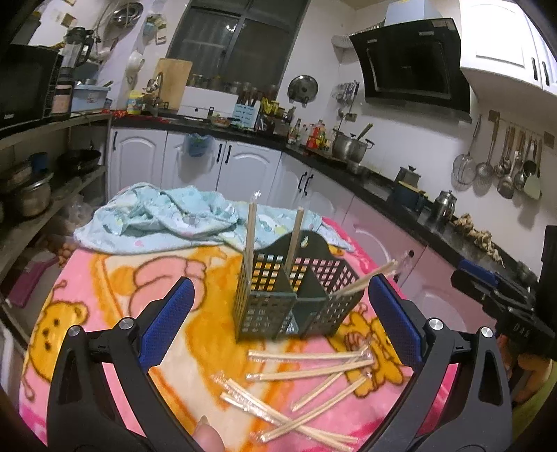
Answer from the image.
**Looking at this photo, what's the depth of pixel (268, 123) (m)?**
About 1.791 m

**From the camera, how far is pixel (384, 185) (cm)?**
About 110.6 cm

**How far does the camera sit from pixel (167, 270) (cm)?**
About 35.8 cm

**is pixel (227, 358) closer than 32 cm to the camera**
Yep

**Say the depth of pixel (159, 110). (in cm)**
About 143.3 cm

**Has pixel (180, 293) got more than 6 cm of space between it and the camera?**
Yep

